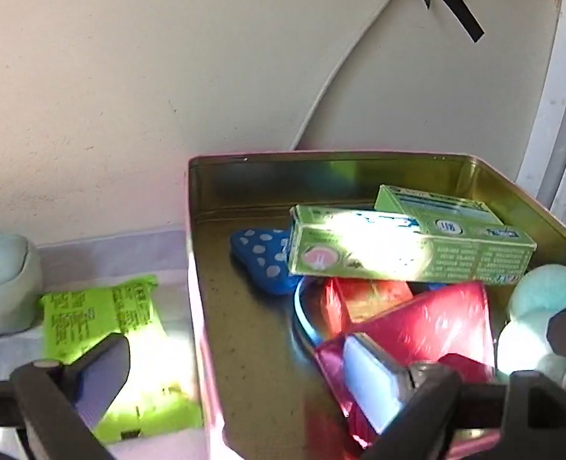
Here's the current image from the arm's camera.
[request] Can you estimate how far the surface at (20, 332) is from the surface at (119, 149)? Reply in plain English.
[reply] In the real scene, the surface at (119, 149) and the surface at (20, 332) are separated by 16.4 centimeters, point to point.
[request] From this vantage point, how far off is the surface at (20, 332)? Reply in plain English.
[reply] The distance between the camera and the surface at (20, 332) comes out to 27.6 centimeters.
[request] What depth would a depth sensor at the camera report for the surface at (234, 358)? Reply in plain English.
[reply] From where the picture was taken, the surface at (234, 358) is about 28.2 centimeters away.
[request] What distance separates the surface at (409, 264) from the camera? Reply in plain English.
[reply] Measured from the camera, the surface at (409, 264) is 32.2 centimeters away.
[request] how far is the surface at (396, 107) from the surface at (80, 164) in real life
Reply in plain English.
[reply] The Euclidean distance from the surface at (80, 164) to the surface at (396, 107) measures 30.0 centimeters.
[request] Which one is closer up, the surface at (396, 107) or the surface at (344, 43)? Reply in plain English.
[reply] Between the surface at (344, 43) and the surface at (396, 107), the nearer to the camera turns out to be the surface at (344, 43).
